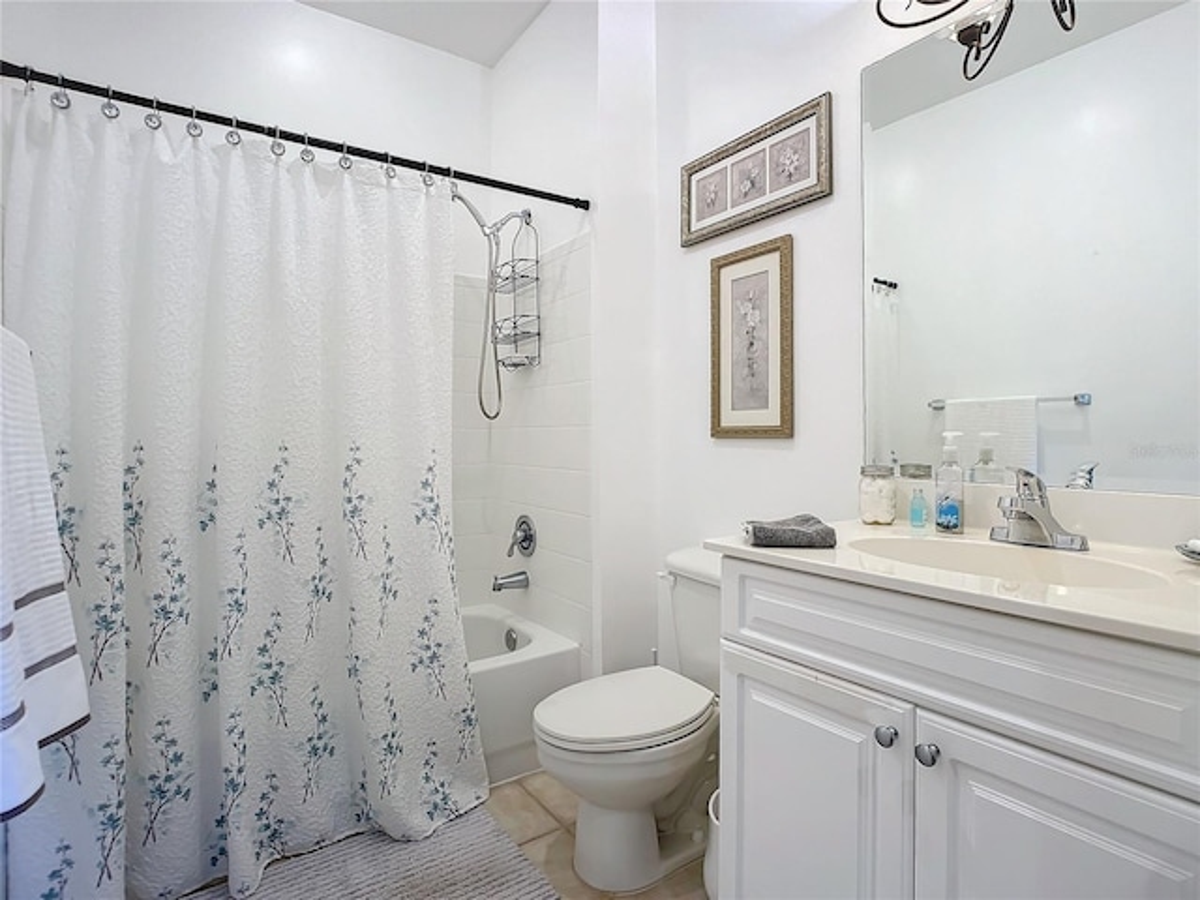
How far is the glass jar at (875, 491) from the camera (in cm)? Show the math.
Edges: (877, 464), (877, 525)
Real span ~ 13.4 cm
Span in the image = 525 - 464 = 61 px
Focal length ~ 630 px
Distance from the camera = focal length * real span / span in the image = 630 * 13.4 / 61 = 138.4 cm
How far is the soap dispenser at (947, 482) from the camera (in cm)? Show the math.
Edges: (949, 431), (948, 533)
Real span ~ 21.1 cm
Span in the image = sqrt((949 - 948)**2 + (533 - 431)**2) = 102 px
Distance from the camera = focal length * real span / span in the image = 630 * 21.1 / 102 = 130.3 cm
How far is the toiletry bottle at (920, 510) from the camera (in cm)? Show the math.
Edges: (918, 487), (918, 528)
Real span ~ 8.9 cm
Span in the image = 528 - 487 = 41 px
Distance from the camera = focal length * real span / span in the image = 630 * 8.9 / 41 = 136.8 cm
